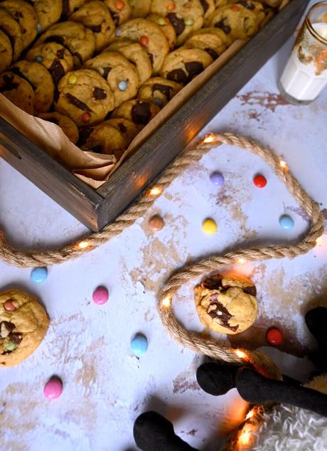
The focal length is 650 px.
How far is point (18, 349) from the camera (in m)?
0.540
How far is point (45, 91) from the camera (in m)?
0.599
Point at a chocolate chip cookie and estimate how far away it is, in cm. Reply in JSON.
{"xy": [226, 304], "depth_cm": 56.7}
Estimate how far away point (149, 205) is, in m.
0.601
